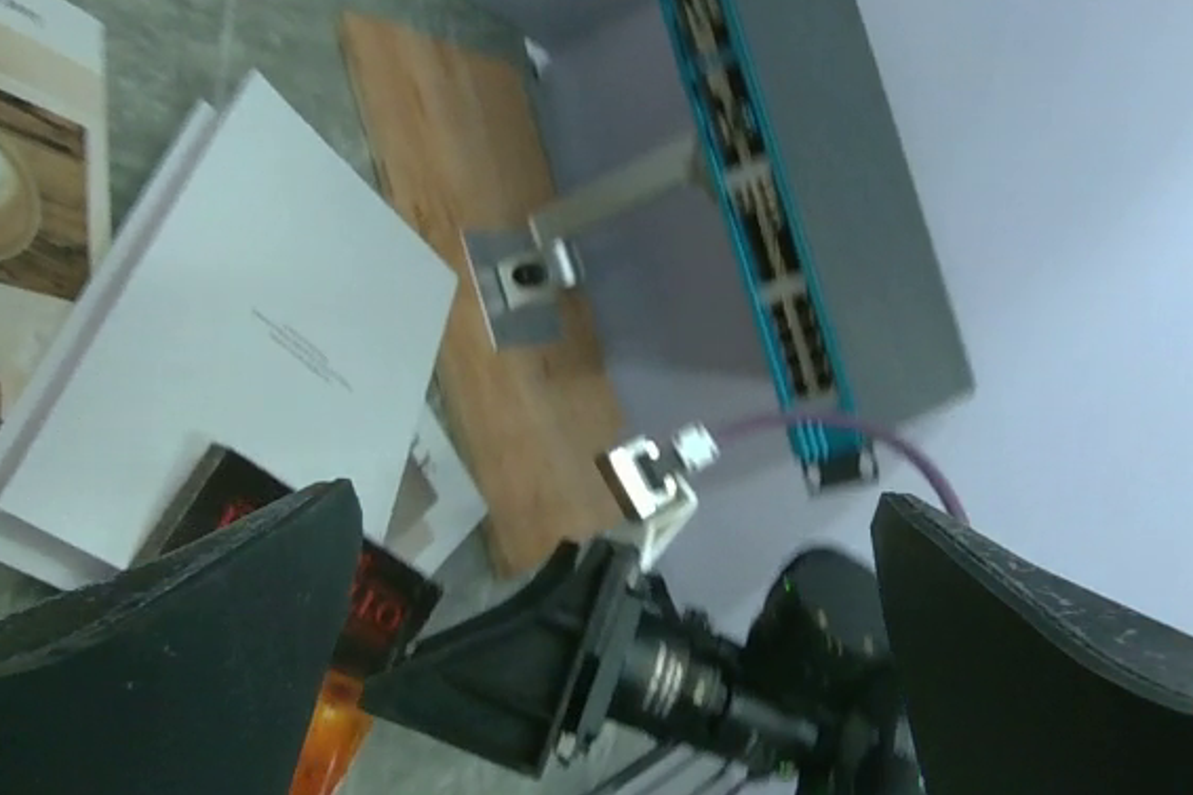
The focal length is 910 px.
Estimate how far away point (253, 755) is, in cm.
11.2
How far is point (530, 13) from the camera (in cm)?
89.7
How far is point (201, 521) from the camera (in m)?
0.363
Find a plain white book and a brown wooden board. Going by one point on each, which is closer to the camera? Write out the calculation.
Plain white book: pixel (262, 346), depth: about 44.3 cm
Brown wooden board: pixel (443, 98), depth: about 75.8 cm
Comparison: 44.3 < 75.8
Closer to the camera: plain white book
